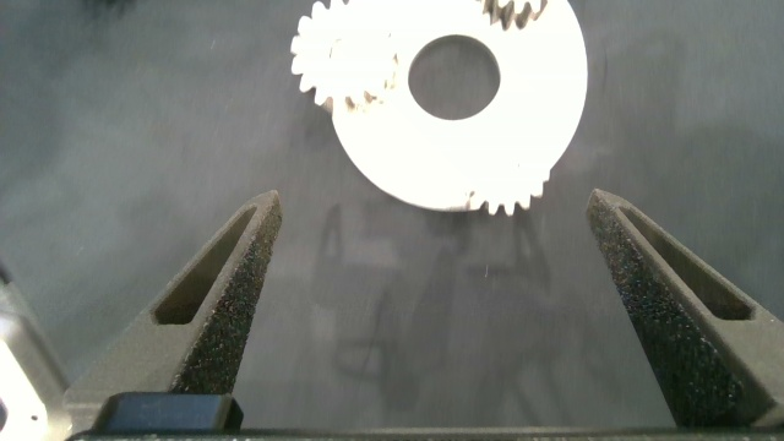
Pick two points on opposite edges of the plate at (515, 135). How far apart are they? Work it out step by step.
Real span ≈ 12.7 cm
Edges: (333, 107), (582, 107)
Apparent span = 582 - 333 = 249 px
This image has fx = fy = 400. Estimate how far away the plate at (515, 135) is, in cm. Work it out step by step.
Depth = focal length · real span / apparent span = 400 · 12.7 / 249 = 20.4 cm
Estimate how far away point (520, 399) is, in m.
0.22
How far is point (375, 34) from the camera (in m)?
0.19
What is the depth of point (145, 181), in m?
0.24
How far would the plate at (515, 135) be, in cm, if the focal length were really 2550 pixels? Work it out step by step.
Depth = focal length · real span / apparent span = 2550 · 12.7 / 249 = 130.1 cm
